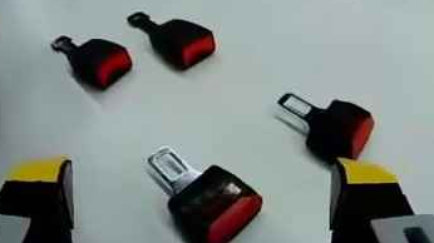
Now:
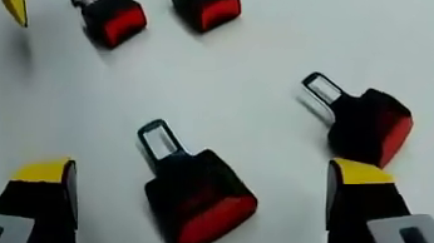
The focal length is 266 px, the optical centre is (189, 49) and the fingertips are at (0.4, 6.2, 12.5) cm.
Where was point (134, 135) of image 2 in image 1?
[145, 163]
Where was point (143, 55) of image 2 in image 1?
[133, 93]
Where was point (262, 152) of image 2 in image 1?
[254, 163]
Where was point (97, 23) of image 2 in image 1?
[85, 67]
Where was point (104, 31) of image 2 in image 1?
[94, 74]
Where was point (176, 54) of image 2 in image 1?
[163, 90]
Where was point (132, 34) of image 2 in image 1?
[120, 75]
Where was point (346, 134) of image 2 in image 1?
[321, 140]
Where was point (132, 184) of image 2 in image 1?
[151, 205]
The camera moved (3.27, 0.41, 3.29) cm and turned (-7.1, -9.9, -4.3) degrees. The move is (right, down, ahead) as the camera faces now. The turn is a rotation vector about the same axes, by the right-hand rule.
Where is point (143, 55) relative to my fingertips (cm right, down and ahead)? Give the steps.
Same point in image 1: (133, 93)
Lens distortion: small
Without the rotation = (133, 93) rotated by (7.1, 9.9, 4.3) degrees = (178, 57)
Shift in x = 178 − 143 = 35 px
Pixels from centre = 178 − 189 = -11 px
Depth = (focal length × move right − pixels from centre × move ahead) / shift = (266 × 3.27 − (-11) × 3.29) / 35 = (869.82 − (-36.19)) / 35 = 906.01 / 35 = 25.9 cm
Right of the camera = (x − centre x) × depth / focal length = (143 − 189) × 25.9 / 266 = -4.5 cm
Down from the camera = (y − centre y) × depth / focal length = (55 − 49) × 25.9 / 266 = 0.6 cm
From the fingertips = (right, down, depth) − fingertips = (-4.5, 0.6, 25.9) − (0.4, 6.2, 12.5) = (-4.9, -5.6, 13.4) cm
Between the fingers? no
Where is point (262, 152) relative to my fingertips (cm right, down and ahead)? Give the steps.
Same point in image 1: (254, 163)
Lens distortion: significant, but it mostly cancels in the depth
Without the rotation = (254, 163) rotated by (7.1, 9.9, 4.3) degrees = (293, 137)
Shift in x = 293 − 262 = 31 px
Pixels from centre = 293 − 189 = 104 px
Depth = (focal length × move right − pixels from centre × move ahead) / shift = (266 × 3.27 − 104 × 3.29) / 31 = (869.82 − 342.16) / 31 = 527.66 / 31 = 17.0 cm
Right of the camera ≈ 5.1 cm
Down from the camera ≈ 7.2 cm
From the fingertips = (right, down, depth) − fingertips = (5.1, 7.2, 17.0) − (0.4, 6.2, 12.5) = (4.7, 1.0, 4.5) cm
Between the fingers? no
